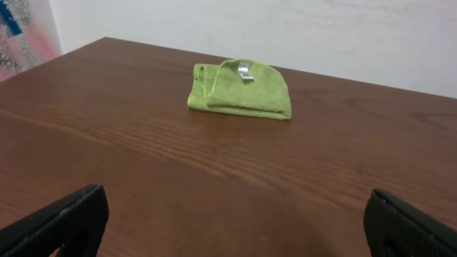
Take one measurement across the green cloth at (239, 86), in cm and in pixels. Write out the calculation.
Physical span ≈ 15.9 cm
Opposite edges: (193, 82), (287, 92)
Span in the image = √((287 − 193)² + (92 − 82)²) = 95 px
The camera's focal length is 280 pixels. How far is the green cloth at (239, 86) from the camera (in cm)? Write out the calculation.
Distance = focal length × physical span ÷ span in the image = 280 × 15.9 ÷ 95 = 46.9 cm
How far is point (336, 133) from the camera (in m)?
0.428
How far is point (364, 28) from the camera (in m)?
0.575
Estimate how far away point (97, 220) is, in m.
0.090
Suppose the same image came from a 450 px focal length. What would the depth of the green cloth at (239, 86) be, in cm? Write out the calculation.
Distance = focal length × physical span ÷ span in the image = 450 × 15.9 ÷ 95 = 75.3 cm
